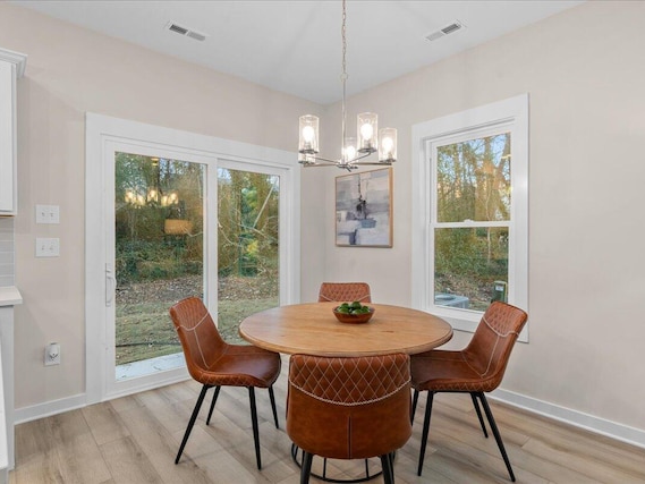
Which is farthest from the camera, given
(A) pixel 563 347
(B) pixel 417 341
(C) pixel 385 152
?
(A) pixel 563 347

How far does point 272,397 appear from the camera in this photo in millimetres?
2512

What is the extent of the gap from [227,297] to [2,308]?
1.86 m

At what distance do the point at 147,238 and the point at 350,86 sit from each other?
2.49 meters

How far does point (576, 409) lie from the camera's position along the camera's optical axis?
256 centimetres

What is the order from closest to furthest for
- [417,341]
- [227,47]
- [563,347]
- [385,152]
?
[417,341] → [385,152] → [563,347] → [227,47]

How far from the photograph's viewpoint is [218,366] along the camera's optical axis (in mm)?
2194

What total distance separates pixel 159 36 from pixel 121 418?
2869mm

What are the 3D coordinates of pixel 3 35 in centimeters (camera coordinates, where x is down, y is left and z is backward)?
(-138, 213, -251)

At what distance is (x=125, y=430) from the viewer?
246cm

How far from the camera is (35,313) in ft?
8.65

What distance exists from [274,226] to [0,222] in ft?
7.59

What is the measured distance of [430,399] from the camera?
205 centimetres

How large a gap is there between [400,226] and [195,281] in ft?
6.66

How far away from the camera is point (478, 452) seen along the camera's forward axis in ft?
7.27

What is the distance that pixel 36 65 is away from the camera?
2.62 meters

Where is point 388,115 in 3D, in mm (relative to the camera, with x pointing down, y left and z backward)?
(-1277, -661, -3774)

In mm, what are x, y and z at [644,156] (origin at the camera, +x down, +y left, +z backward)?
(-522, -1975, -2300)

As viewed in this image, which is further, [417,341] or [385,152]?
[385,152]

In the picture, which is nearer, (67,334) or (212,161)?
(67,334)

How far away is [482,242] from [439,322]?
1.23m

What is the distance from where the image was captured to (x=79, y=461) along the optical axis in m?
2.11

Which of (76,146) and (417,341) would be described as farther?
(76,146)
